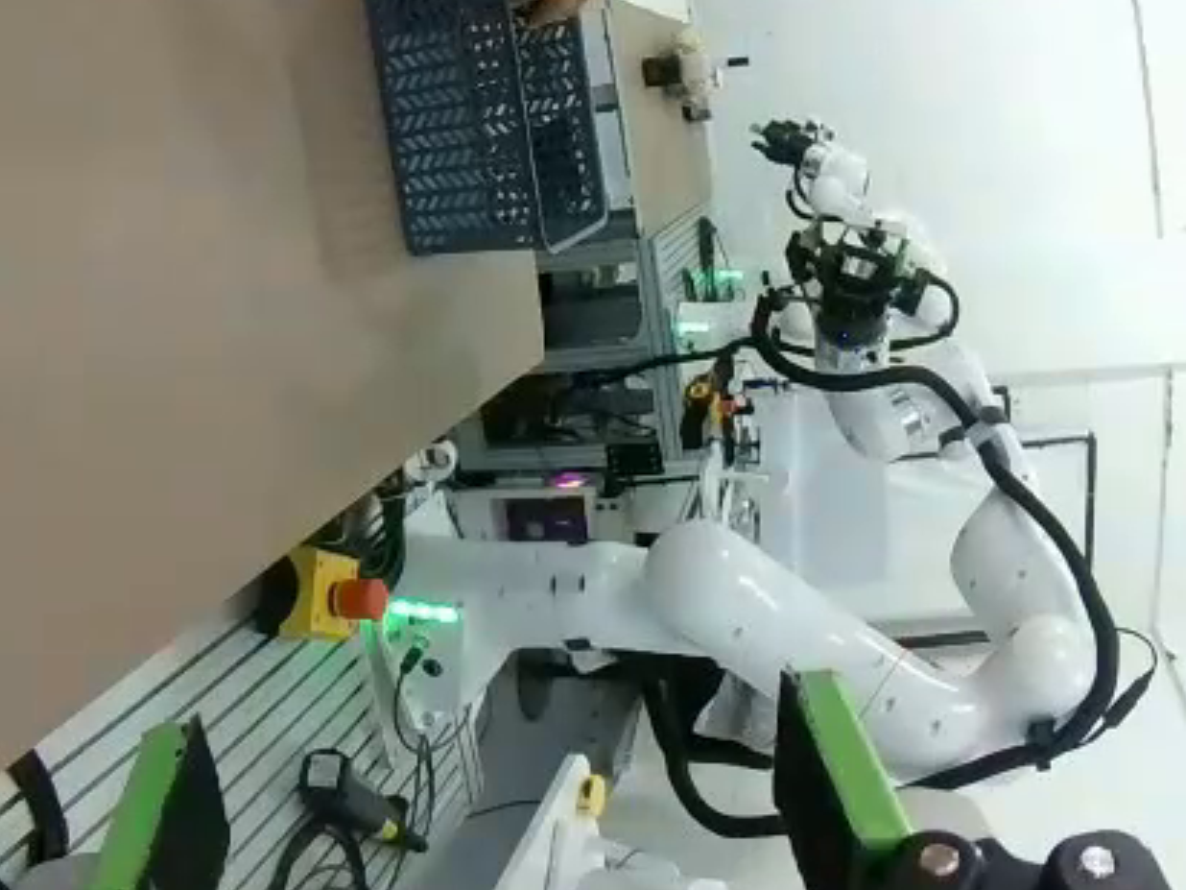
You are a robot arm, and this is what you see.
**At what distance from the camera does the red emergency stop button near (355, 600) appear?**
0.889 m.

